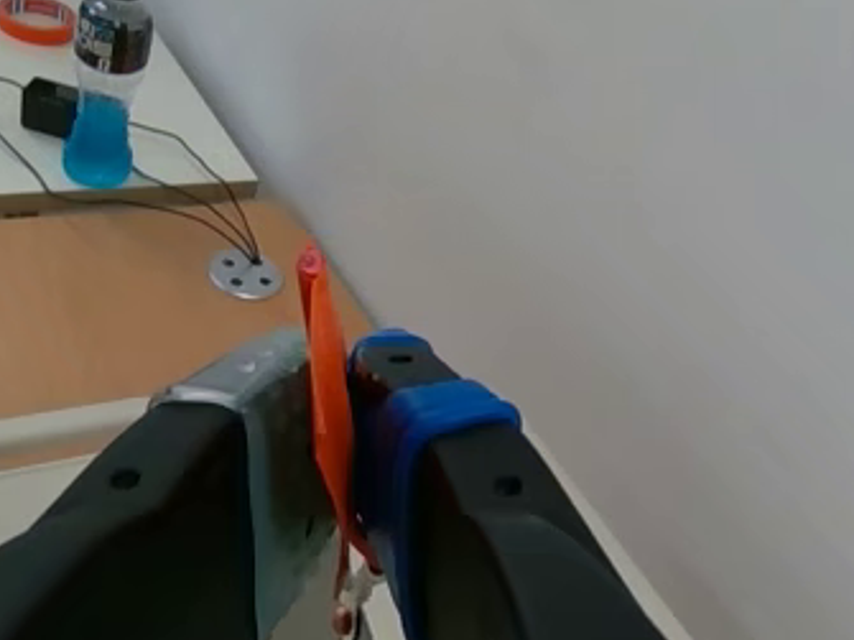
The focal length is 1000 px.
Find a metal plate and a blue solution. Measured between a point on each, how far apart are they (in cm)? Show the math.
Metal plate: at (233, 274), depth: about 98.8 cm
Blue solution: at (98, 146), depth: about 99.0 cm
Difference across the image: about 18.6 cm
Depth difference = 99.0 - 98.8 = 0.2 cm
Total distance = sqrt(difference across the image^2 + depth difference^2) = sqrt(18.6^2 + 0.2^2) = 18.6 cm
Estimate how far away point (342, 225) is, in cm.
103.1
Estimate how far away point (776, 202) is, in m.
0.630
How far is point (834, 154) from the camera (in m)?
0.593
